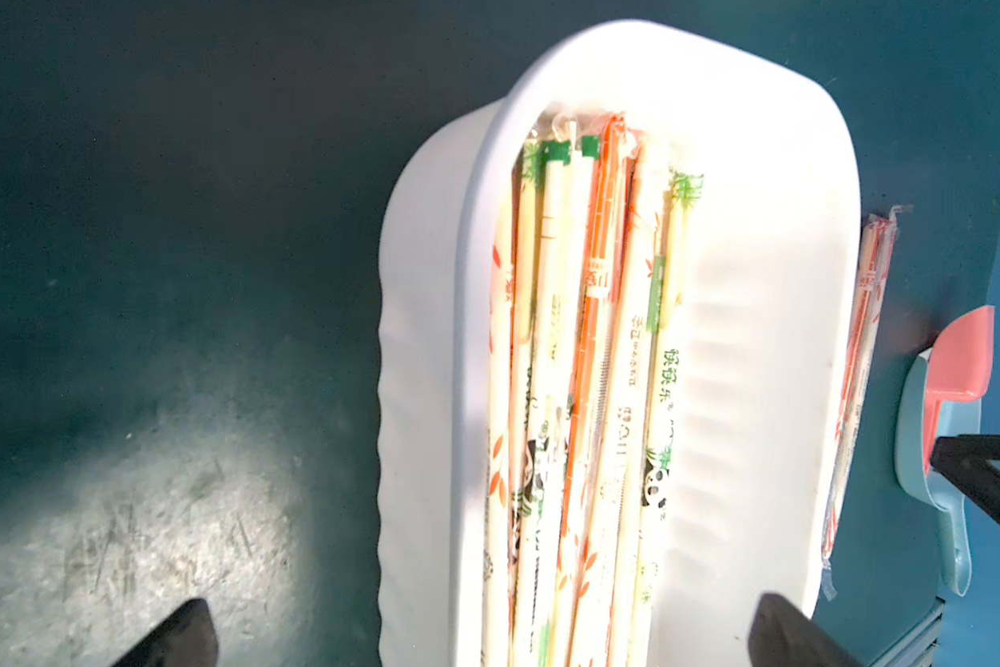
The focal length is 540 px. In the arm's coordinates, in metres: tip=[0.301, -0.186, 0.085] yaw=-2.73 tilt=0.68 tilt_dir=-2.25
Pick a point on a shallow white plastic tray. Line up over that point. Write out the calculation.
Shallow white plastic tray: pixel (767, 301)
Going straight down, the gripper lands at: (458, 557)
Error right in the image ≈ 0.148 m
Error up in the image ≈ 0.025 m
Image right, in the arm's axes = (cos(yaw), sin(yaw)) = (cos(-2.73), sin(-2.73)) = (-0.916, -0.400)
Image up, in the arm's axes = (-sin(yaw), cos(yaw)) = (0.400, -0.916)
Move = error right · image right + error up · image up = 0.148 · (-0.916, -0.400) + 0.025 · (0.400, -0.916) = (-0.126, -0.082) m
Target = tip + move = (0.301, -0.186) + (-0.126, -0.082) = (0.175, -0.268) m
Length of the move = √((-0.126)² + (-0.082)²) = 0.150 m
Lined up to begin with (within 0.02 m)? 0.150 ≥ 0.02, so no
